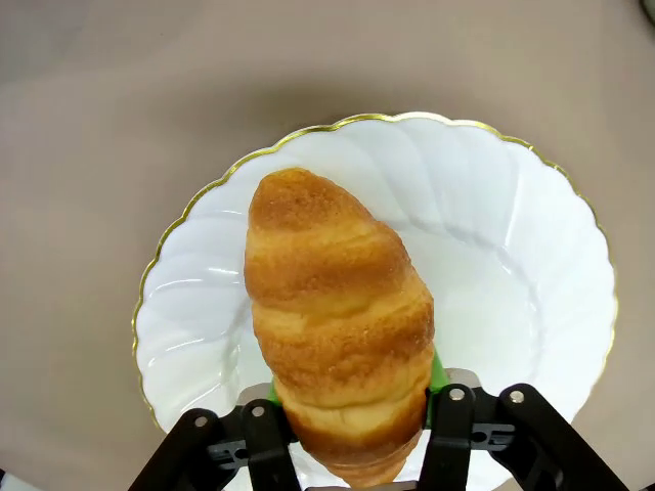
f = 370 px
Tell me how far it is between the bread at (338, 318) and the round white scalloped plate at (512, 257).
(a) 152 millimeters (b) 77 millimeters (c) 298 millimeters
(b)
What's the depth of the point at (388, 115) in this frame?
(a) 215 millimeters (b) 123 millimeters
(b)
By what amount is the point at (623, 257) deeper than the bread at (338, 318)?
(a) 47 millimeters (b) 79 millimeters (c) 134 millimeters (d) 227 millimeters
(a)
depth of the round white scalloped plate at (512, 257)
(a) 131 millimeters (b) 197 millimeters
(a)
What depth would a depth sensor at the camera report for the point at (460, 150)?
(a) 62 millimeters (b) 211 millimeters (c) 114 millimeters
(c)
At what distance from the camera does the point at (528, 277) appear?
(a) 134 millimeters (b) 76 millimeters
(a)
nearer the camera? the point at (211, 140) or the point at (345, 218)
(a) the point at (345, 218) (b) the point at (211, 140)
(a)
